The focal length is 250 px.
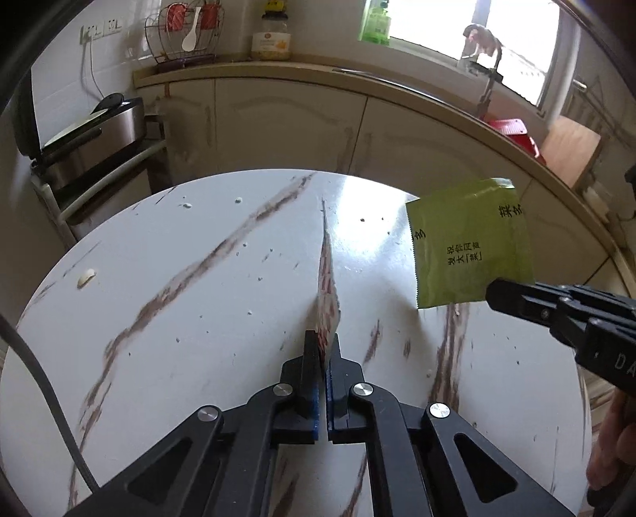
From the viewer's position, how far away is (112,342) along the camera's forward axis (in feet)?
0.314

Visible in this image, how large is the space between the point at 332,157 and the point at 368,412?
56.7 centimetres

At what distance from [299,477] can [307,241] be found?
0.126m

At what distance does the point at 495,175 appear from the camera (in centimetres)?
42.0

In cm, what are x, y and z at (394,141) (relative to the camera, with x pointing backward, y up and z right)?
(-46.7, 28.6, 16.0)

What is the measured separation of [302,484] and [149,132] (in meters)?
0.886

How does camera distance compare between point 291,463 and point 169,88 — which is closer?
point 291,463

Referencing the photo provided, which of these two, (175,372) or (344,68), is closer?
(175,372)

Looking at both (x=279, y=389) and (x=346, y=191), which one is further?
(x=346, y=191)

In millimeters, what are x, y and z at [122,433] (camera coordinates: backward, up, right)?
(-72, -65, -83)

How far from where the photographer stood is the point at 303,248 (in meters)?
0.153

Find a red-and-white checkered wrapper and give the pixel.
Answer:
[326,286]

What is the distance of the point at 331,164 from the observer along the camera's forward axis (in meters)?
0.557

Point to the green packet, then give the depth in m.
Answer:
(470,242), 0.114 m

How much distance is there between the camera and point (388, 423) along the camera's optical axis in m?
0.065

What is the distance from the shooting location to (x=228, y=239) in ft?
0.486

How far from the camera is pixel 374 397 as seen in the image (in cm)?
7.6

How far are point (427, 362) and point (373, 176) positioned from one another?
1.675ft

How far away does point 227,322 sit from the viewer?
11.6 cm

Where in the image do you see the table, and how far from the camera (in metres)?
[179, 278], 0.125 metres
